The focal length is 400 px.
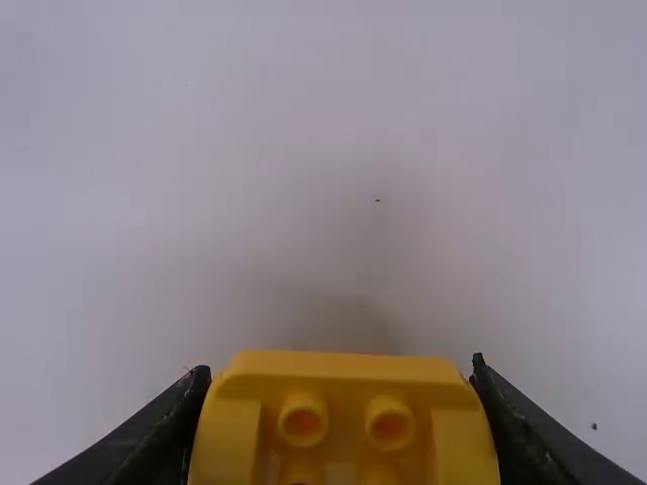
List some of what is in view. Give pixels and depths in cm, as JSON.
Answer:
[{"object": "yellow block", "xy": [339, 368], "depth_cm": 7.7}]

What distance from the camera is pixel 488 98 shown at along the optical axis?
112 millimetres

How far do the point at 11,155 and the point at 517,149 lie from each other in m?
0.16

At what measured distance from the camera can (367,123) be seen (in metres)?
0.12

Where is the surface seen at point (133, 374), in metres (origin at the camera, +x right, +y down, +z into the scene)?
(-0.065, 0.042, 0.128)

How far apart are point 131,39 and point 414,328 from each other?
0.404ft

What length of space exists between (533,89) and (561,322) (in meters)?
0.07

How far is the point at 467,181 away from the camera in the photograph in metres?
0.11

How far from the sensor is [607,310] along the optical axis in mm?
114

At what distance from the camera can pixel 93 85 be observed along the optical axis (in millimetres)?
121

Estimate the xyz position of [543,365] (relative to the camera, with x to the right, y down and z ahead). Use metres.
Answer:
(0.063, 0.036, 0.117)

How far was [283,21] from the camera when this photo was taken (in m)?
0.12

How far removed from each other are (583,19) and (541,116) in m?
0.03

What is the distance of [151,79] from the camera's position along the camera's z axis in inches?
4.72

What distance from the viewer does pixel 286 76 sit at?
0.382ft
